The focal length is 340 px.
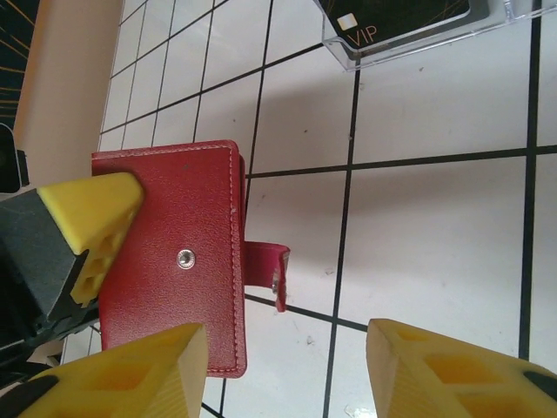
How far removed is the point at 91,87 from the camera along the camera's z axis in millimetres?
634

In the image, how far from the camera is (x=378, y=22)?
0.205 metres

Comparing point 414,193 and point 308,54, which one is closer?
point 414,193

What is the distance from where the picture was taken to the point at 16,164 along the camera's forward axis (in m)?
0.205

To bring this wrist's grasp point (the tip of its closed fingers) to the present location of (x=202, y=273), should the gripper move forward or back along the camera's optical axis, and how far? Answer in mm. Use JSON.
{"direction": "forward", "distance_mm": 56}

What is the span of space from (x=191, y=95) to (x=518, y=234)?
34.7 cm

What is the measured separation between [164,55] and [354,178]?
14.20 inches

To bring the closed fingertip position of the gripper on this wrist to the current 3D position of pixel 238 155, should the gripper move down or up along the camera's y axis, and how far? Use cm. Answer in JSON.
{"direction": "up", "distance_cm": 5.9}

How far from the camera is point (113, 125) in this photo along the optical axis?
1.803 feet

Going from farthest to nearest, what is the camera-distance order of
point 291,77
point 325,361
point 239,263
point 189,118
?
point 189,118
point 291,77
point 325,361
point 239,263

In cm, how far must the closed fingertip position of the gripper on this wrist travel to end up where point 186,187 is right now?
8.5

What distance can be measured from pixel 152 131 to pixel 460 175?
382mm

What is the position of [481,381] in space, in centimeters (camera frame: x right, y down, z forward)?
(3.9, 3.2, 6.4)

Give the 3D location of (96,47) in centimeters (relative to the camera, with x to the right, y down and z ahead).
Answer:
(-34.3, -31.1, 64.2)

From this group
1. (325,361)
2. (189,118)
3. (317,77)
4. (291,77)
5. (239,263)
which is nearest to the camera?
(239,263)

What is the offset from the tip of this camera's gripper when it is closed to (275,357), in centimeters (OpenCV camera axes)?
(-0.4, 7.0, 15.5)

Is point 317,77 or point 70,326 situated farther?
point 317,77

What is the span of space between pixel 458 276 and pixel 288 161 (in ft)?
0.478

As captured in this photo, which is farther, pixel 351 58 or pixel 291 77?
pixel 291 77

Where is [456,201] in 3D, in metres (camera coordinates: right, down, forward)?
(0.094, -0.006, 0.180)

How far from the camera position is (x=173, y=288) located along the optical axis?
5.97 inches

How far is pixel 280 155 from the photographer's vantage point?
27.6 centimetres

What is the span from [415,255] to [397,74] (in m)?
0.113

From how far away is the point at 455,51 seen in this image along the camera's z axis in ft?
0.630

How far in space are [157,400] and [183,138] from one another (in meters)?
0.359

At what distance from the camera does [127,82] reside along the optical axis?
1.769ft

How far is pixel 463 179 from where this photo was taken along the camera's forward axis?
179 millimetres
